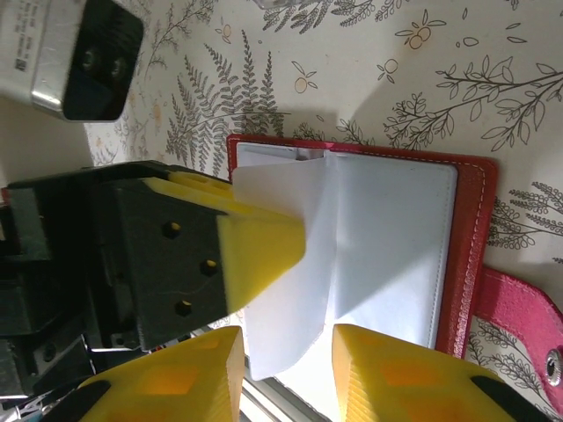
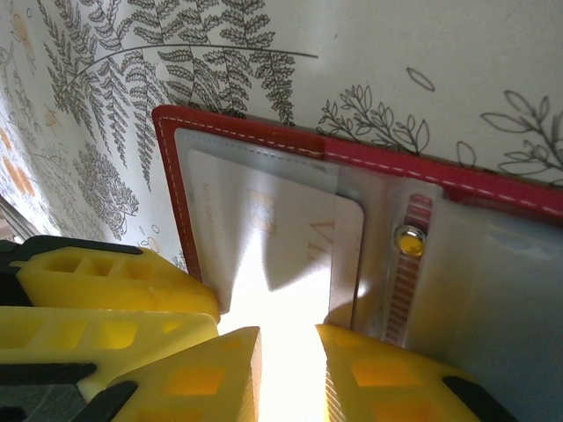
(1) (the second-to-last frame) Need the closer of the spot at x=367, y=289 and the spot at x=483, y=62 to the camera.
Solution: the spot at x=483, y=62
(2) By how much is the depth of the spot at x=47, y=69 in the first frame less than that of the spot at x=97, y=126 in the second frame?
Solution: 0.043 m
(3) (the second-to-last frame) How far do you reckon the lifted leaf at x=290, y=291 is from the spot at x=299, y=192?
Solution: 0.046 m
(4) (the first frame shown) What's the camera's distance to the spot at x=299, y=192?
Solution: 0.141 m
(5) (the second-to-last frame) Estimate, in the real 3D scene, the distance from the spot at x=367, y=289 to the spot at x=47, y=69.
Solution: 0.151 m
